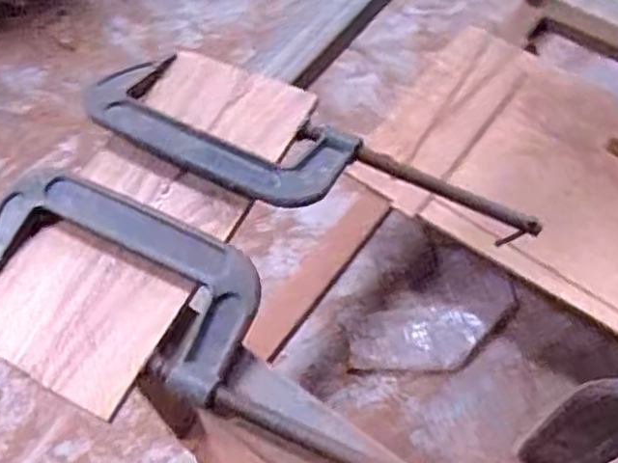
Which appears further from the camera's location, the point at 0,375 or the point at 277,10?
the point at 277,10

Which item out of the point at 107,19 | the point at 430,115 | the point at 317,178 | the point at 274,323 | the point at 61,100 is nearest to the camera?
the point at 317,178

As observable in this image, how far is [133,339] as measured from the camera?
501mm

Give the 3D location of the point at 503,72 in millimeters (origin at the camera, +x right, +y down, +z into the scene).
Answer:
(378, -309, 1326)

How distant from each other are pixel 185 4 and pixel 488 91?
830mm

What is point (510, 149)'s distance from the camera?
1256mm

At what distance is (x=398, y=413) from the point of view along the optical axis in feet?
4.01

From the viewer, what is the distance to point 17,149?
1486mm

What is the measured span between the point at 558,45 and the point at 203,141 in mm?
1224

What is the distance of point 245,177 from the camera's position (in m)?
0.56

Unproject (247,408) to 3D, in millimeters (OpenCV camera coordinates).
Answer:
(-45, 129, 494)

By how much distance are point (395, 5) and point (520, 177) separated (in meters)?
0.69

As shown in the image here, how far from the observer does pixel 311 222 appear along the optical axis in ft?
4.61

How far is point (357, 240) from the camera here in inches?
47.40

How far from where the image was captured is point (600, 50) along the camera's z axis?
1.55 m

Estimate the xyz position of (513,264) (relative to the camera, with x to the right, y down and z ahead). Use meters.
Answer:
(0.349, 0.057, 1.166)

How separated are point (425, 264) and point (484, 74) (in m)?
0.39

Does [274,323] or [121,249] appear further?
[274,323]

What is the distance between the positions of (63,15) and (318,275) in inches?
39.99

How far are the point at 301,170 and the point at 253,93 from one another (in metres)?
0.10

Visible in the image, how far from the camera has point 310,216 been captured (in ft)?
4.60

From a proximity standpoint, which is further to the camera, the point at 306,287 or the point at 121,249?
the point at 306,287

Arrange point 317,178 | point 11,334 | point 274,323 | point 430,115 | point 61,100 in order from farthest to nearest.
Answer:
point 61,100
point 430,115
point 274,323
point 317,178
point 11,334
